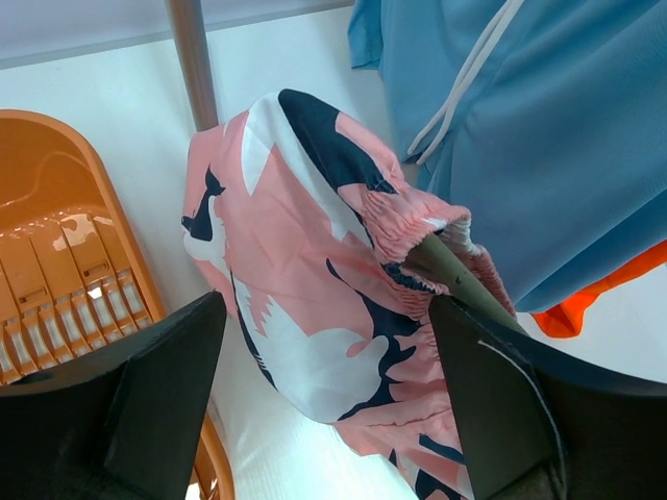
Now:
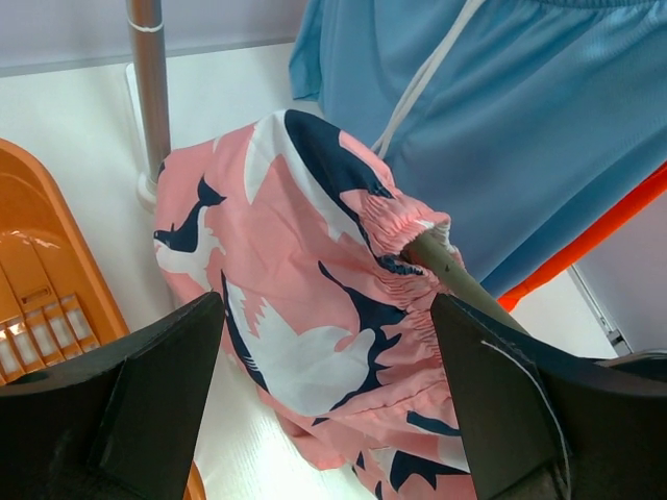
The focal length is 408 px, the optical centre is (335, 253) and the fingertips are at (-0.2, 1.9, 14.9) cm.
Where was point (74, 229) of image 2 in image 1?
[117, 210]
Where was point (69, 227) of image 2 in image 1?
[112, 208]
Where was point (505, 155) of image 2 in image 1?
[592, 126]
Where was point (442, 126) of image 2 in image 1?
[514, 93]
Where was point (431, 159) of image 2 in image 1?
[500, 132]
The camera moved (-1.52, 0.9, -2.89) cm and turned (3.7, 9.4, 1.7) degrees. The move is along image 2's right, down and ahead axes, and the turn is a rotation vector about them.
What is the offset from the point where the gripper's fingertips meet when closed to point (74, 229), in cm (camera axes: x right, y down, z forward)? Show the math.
Same point in image 1: (117, 210)
Lens distortion: small
With the camera's turn undone = (117, 210) rotated by (-3.7, -9.4, -1.7) degrees = (22, 241)
Disparity in x = 22 − 74 = -52 px
Pixels from centre = 22 − 335 = -313 px
Depth = (focal length × move right − pixels from centre × move ahead) / disparity = (408 × (-1.52) − (-313) × (-2.89)) / (-52) = (-620.16 − 904.57) / (-52) = -1524.73 / (-52) = 29.3 cm
Right of the camera ≈ -19.0 cm
Down from the camera ≈ -1.8 cm
From the fingertips = (right, down, depth) − fingertips = (-19.0, -1.8, 29.3) − (-0.2, 1.9, 14.9) = (-18.8, -3.7, 14.4) cm
Between the fingers? no
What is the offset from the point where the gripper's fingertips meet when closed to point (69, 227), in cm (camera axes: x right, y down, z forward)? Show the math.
Same point in image 1: (112, 208)
Lens distortion: small
With the camera's turn undone = (112, 208) rotated by (-3.7, -9.4, -1.7) degrees = (16, 239)
Disparity in x = 16 − 69 = -53 px
Pixels from centre = 16 − 335 = -319 px
Depth = (focal length × move right − pixels from centre × move ahead) / disparity = (408 × (-1.52) − (-319) × (-2.89)) / (-53) = (-620.16 − 921.91) / (-53) = -1542.07 / (-53) = 29.1 cm
Right of the camera ≈ -19.2 cm
Down from the camera ≈ -1.9 cm
From the fingertips = (right, down, depth) − fingertips = (-19.2, -1.9, 29.1) − (-0.2, 1.9, 14.9) = (-19.0, -3.8, 14.2) cm
Between the fingers? no
